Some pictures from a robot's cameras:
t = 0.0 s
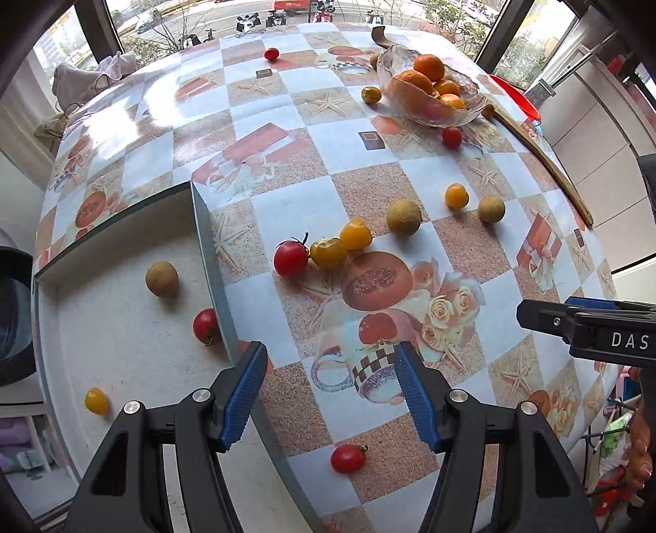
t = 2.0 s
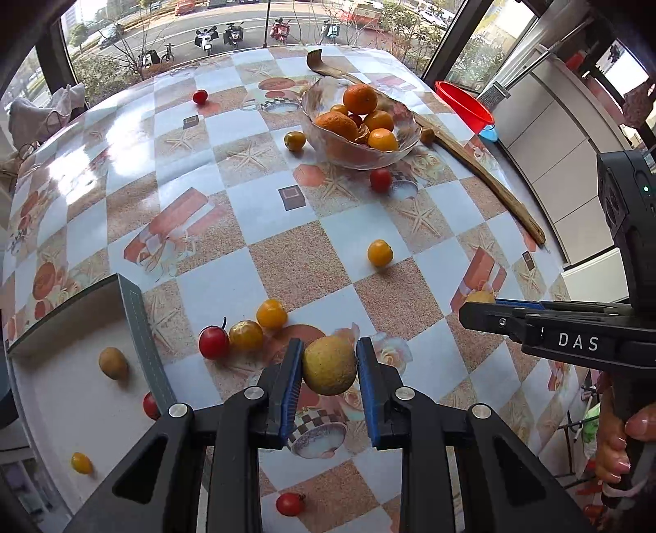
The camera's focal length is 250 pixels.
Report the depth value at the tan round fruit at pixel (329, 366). 10.3cm
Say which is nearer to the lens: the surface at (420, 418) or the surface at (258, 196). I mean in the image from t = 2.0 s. The surface at (420, 418)
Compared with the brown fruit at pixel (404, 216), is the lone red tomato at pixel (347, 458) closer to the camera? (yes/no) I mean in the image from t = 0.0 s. Yes
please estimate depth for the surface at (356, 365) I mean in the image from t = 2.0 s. 11.1cm
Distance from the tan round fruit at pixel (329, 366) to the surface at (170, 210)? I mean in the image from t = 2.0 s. 20.0cm
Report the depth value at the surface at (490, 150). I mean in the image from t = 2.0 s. 120.6cm
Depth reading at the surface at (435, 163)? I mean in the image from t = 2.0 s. 27.7cm
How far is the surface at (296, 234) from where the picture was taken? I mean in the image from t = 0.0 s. 18.0cm
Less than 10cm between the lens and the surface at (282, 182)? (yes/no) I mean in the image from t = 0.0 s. No
